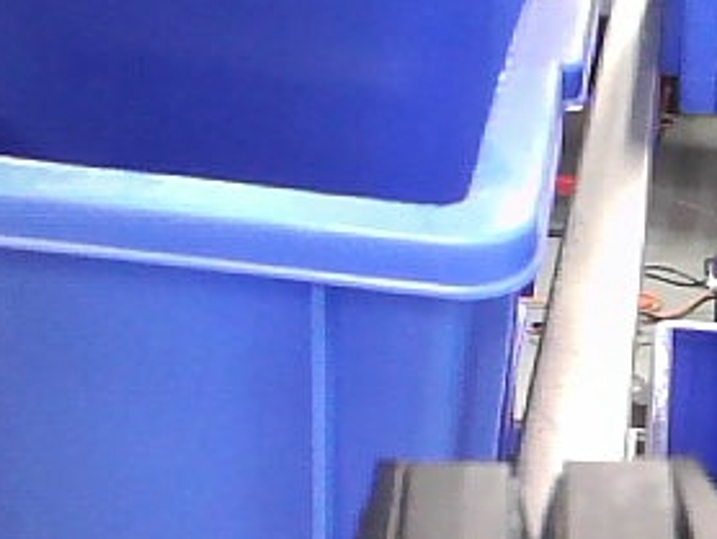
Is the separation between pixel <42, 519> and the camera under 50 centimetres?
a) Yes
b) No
a) Yes
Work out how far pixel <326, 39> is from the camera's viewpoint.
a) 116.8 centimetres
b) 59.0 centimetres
b) 59.0 centimetres
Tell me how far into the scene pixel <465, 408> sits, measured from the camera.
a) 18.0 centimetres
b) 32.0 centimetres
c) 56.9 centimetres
b) 32.0 centimetres
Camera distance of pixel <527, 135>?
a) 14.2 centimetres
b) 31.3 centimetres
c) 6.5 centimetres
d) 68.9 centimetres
b) 31.3 centimetres
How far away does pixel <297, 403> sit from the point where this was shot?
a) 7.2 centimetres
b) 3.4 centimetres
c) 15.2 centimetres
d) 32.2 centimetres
d) 32.2 centimetres
